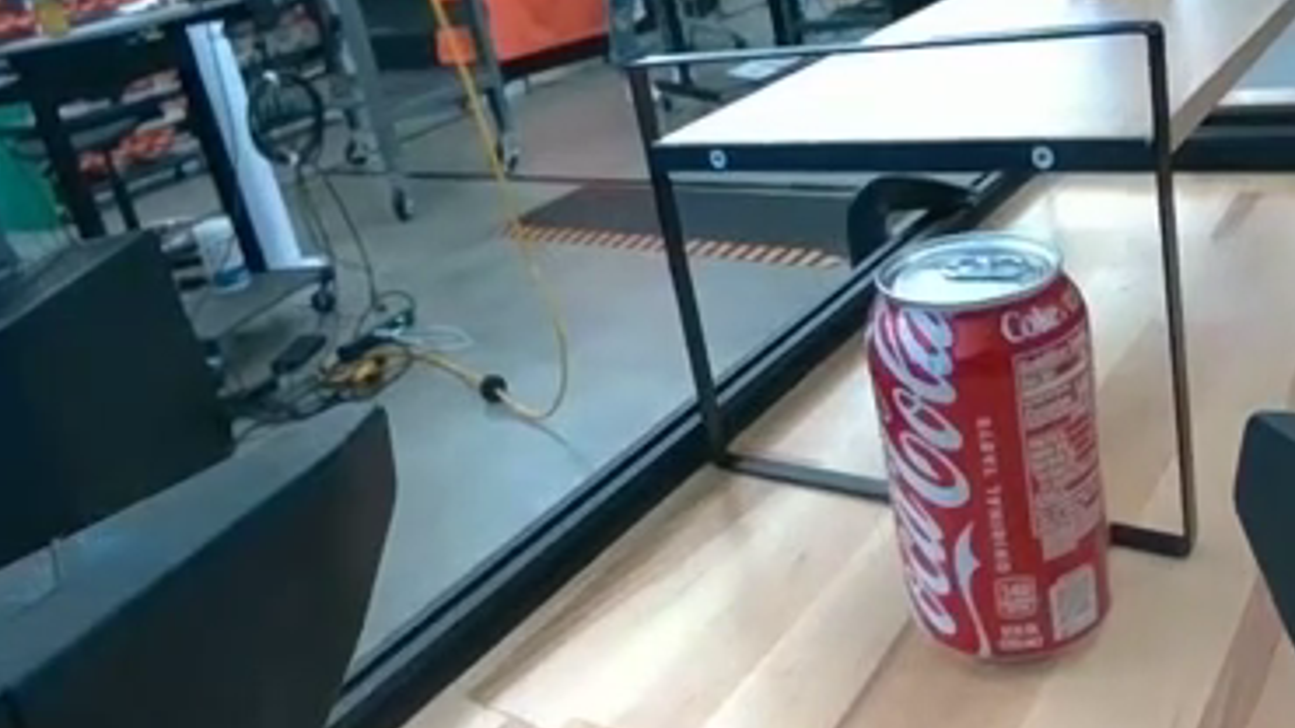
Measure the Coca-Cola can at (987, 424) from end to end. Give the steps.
Actual size ≈ 12.7 cm
Edges: (966, 234), (1013, 655)
Apparent size = √((1013 - 966)² + (655 - 234)²) = 424 px
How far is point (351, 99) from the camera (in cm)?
496.8
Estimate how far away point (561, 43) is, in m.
5.14
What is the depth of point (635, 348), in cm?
280.0
